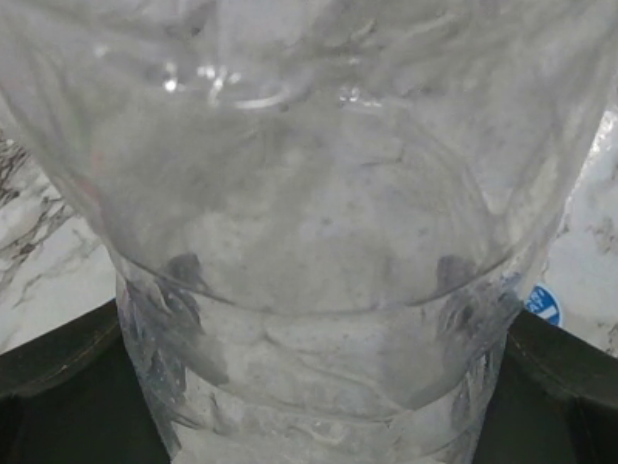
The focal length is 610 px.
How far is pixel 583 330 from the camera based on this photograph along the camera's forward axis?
9.35 inches

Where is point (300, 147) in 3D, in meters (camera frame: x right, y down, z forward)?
(-0.005, -0.051, 0.365)

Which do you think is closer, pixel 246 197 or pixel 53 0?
pixel 246 197

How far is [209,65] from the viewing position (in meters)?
0.389

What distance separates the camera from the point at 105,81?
0.387 meters

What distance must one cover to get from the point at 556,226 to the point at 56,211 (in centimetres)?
24.1

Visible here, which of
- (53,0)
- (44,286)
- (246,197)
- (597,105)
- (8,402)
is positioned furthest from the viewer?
(53,0)

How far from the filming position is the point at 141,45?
39.5 cm

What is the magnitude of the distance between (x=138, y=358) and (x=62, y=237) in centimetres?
21.7

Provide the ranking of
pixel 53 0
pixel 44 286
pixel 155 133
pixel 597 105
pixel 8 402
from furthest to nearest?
1. pixel 53 0
2. pixel 155 133
3. pixel 44 286
4. pixel 597 105
5. pixel 8 402

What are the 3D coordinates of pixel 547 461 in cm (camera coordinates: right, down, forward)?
(2.8, 2.7, 7.2)

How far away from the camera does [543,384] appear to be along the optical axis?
0.245 ft

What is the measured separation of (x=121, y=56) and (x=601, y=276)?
313mm

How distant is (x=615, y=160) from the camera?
25.7 cm

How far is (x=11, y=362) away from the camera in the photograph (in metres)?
0.088

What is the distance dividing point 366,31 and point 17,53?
0.213 m

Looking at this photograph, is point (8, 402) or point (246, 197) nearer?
point (8, 402)

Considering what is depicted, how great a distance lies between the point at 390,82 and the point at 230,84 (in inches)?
3.99

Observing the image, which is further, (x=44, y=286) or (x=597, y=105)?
(x=44, y=286)

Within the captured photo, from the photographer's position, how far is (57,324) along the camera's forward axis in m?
0.290

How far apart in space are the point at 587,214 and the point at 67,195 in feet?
0.816

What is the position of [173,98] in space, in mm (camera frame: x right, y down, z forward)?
(-85, -85, 384)

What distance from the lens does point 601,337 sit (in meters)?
0.235
